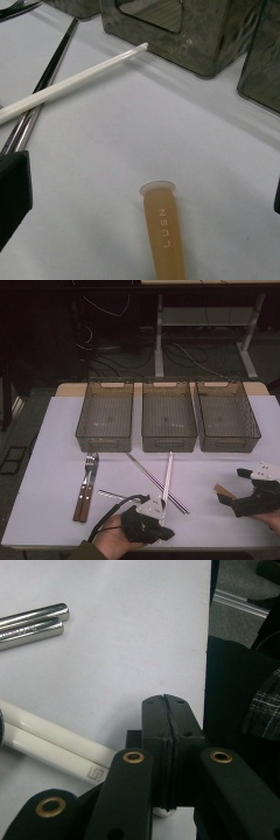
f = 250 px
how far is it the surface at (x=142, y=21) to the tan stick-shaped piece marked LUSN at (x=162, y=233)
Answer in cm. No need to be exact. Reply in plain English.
The actual distance between the surface at (x=142, y=21) and the tan stick-shaped piece marked LUSN at (x=162, y=233) is close to 19 centimeters.
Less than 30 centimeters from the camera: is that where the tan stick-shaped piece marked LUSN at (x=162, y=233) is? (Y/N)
Y
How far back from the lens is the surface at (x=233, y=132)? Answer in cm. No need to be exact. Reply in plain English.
The surface at (x=233, y=132) is at a depth of 19 centimeters.
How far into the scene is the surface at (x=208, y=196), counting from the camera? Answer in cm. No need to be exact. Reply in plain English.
The surface at (x=208, y=196) lies at roughly 16 centimeters from the camera.
